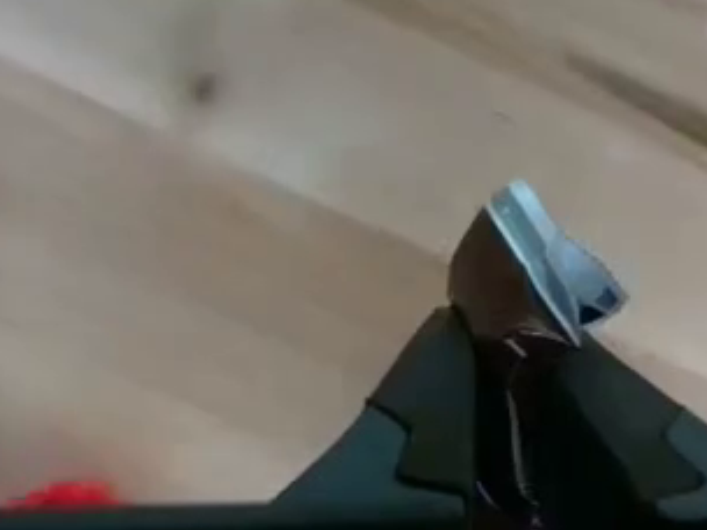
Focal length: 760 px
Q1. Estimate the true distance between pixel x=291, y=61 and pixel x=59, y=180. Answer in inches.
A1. 1.8

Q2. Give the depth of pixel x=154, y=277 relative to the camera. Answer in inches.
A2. 5.6

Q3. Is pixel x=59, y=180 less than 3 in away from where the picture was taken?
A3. No

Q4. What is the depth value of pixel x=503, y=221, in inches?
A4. 3.9

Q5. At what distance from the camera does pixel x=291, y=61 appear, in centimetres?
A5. 13.2

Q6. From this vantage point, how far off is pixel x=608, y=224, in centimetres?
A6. 13.3

